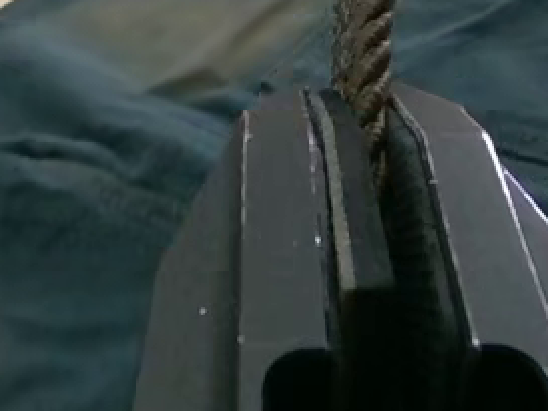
Seen from the camera, the point at (67, 225) lies further off than the point at (292, 227) by about 0.227 m.
The actual distance between the point at (292, 227) and the point at (97, 227) is close to 0.234 m.
Comparing how far the point at (448, 197) and the point at (97, 227) are from the camera, the nearer is the point at (448, 197).
The point at (544, 257) sits 0.066 m from the camera.
From the lens, the point at (410, 393) is about 0.069 m away.
The distance between the lens and the point at (374, 169) is 0.078 m.
